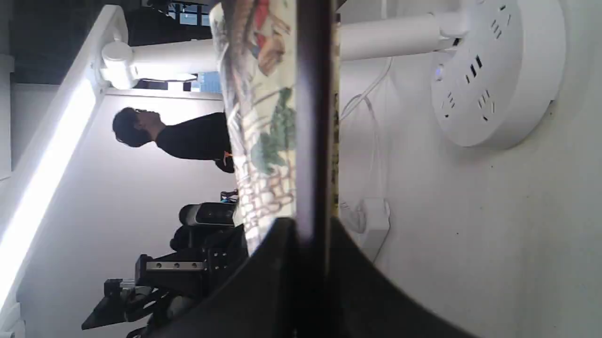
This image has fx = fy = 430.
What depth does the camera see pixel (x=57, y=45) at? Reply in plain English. The range from the camera to pixel (x=57, y=45) is 147.3 inches.
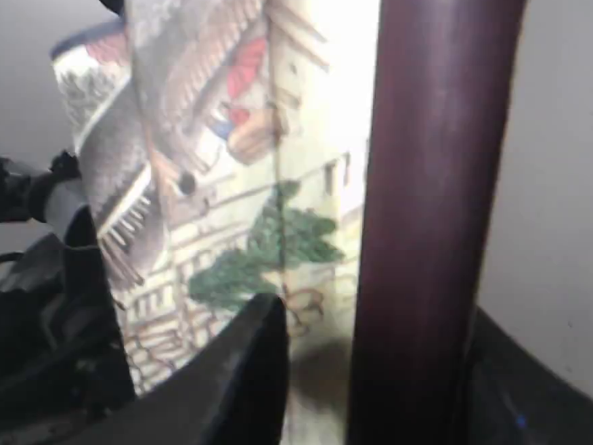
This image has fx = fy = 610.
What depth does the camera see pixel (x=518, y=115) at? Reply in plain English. The range from the camera to pixel (x=518, y=115) is 15.6 inches.
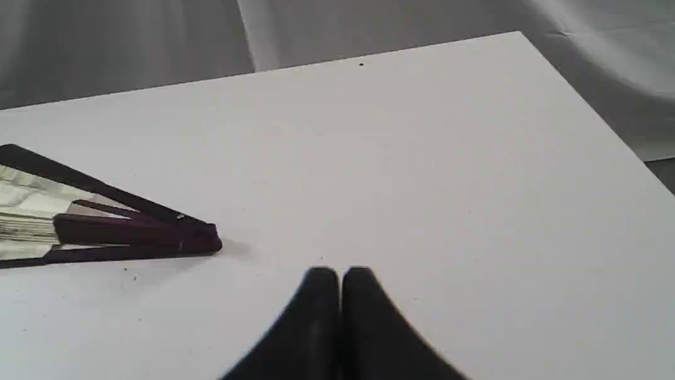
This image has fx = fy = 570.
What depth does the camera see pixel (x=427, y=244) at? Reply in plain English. The range from the camera to pixel (x=427, y=244) is 13.1 inches.
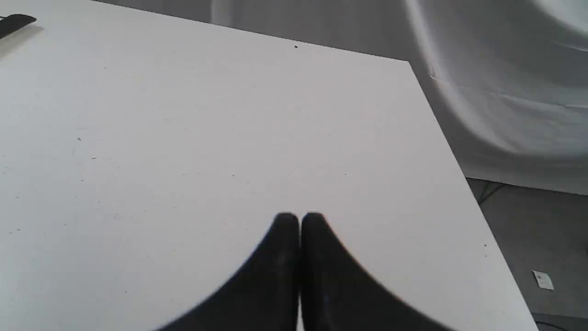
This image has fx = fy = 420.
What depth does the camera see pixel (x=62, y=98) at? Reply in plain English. The range from the camera to pixel (x=62, y=98) is 14.4 inches.
